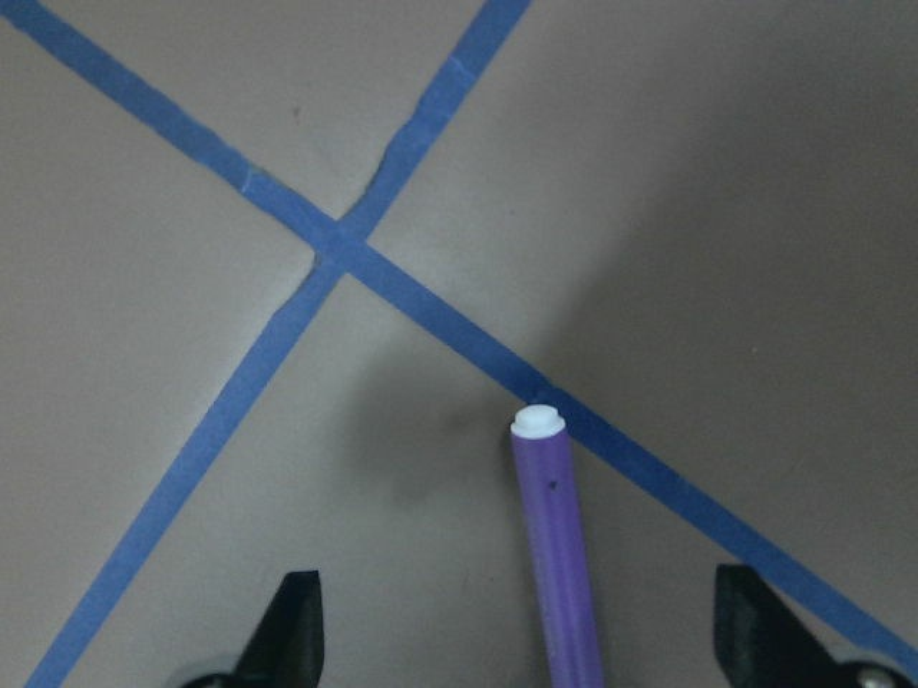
Which direction along the image's vertical axis must the gripper shift to point at the purple pen at (540, 436)?
Answer:
up
In this picture, how far from the camera is the purple pen at (540, 436)? Report lengths in cm. A rough figure will do. Leave out the unit.
Answer:
18
